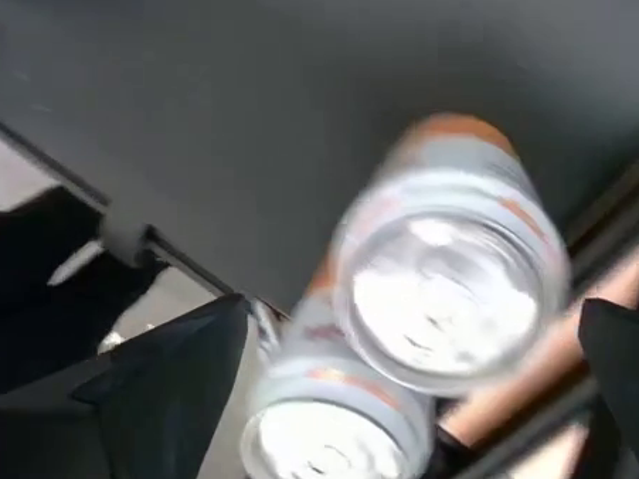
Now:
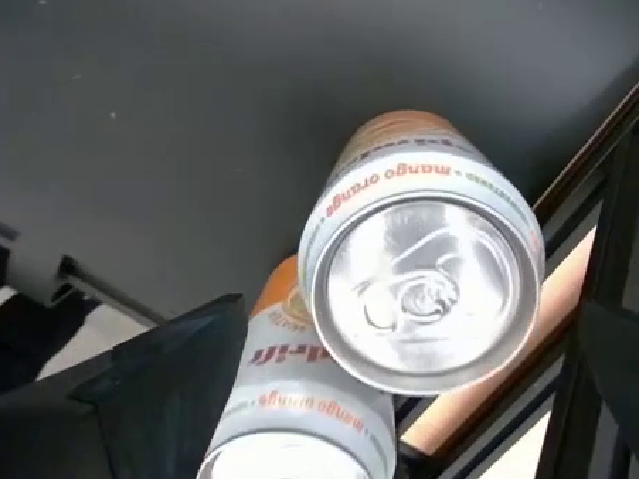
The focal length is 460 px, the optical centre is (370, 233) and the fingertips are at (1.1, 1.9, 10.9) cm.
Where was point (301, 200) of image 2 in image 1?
[359, 183]
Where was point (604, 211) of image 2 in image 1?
out of view
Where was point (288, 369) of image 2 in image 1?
[335, 347]
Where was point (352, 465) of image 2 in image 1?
[388, 442]
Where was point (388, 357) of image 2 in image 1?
[410, 356]
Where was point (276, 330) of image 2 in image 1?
[327, 311]
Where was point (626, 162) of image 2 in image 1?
out of view
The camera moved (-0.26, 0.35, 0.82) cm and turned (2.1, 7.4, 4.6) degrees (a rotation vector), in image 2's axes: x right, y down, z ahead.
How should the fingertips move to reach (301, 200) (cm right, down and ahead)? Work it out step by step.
Match in image 1: (359, 183)
Lens distortion: small
With the camera's turn undone = (359, 183) rotated by (-2.1, -7.4, -4.6) degrees = (296, 203)
Shift in x = 296 - 301 = -5 px, too small to triangulate
Estimated depth: about 23.1 cm
Right of the camera = (x - centre x) * depth / focal length = (301 - 370) * 23.1 / 460 = -3.5 cm
Down from the camera = (y - centre y) * depth / focal length = (200 - 233) * 23.1 / 460 = -1.7 cm
Offset = (right, down, depth) - fingertips = (-3.5, -1.7, 23.1) - (1.1, 1.9, 10.9) = (-4.6, -3.6, 12.2) cm
If I closed now, would that point be between the fingertips? no
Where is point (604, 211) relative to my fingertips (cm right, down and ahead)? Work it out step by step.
Match in image 1: out of view, so can't triangulate
Estimated depth: about 17.8 cm
Right of the camera = (x - centre x) * depth / focal length = (604 - 370) * 17.8 / 460 = 9.1 cm
Down from the camera = (y - centre y) * depth / focal length = (211 - 233) * 17.8 / 460 = -0.9 cm
Offset = (right, down, depth) - fingertips = (9.1, -0.9, 17.8) - (1.1, 1.9, 10.9) = (8.0, -2.8, 6.9) cm
If I closed now, would that point be between the fingertips? no
